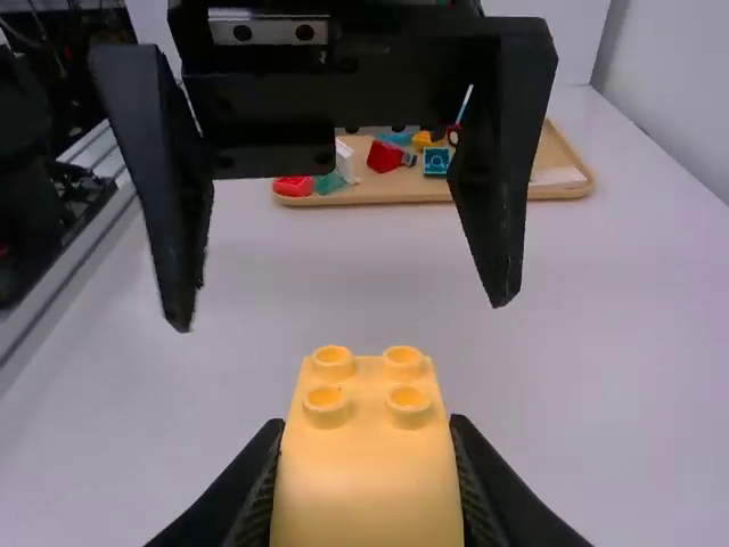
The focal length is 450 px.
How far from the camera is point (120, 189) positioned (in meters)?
0.496

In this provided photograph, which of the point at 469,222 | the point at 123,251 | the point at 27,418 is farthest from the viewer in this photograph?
the point at 123,251

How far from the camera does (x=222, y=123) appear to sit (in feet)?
0.548

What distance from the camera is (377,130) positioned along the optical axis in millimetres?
186

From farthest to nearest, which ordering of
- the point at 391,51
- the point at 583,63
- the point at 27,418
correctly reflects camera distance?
the point at 583,63 → the point at 27,418 → the point at 391,51

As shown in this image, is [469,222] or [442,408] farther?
[469,222]

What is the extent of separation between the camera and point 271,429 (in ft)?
0.281

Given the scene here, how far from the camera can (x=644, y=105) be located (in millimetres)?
668

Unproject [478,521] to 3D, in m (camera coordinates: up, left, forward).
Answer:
(-0.039, -0.018, 0.071)

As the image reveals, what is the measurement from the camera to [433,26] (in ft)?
0.441

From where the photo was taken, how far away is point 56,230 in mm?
403

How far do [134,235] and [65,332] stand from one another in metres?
0.143

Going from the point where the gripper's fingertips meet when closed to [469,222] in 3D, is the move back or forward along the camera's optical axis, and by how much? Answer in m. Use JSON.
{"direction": "forward", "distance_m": 0.071}

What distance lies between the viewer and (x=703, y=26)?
0.554 meters

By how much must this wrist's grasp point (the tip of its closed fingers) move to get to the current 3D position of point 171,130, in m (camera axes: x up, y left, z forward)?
(0.076, 0.055, 0.028)

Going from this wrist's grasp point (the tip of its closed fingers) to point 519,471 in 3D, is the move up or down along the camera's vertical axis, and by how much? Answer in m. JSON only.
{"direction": "down", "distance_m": 0.082}

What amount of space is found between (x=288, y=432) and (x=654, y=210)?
1.718 feet

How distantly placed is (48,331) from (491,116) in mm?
397

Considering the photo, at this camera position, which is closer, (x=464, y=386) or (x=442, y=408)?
(x=442, y=408)

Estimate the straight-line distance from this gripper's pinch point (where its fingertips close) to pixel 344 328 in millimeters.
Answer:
272

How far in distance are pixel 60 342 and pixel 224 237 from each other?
0.177 meters

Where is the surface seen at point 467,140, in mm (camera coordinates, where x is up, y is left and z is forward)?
(51, -38, 166)

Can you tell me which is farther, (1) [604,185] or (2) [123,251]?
(1) [604,185]

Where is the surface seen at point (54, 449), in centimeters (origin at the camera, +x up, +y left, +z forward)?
(-11.4, 20.7, 29.4)

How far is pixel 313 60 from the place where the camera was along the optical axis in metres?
0.153

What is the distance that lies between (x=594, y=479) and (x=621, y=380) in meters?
0.084

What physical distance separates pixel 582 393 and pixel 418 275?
16.8 centimetres
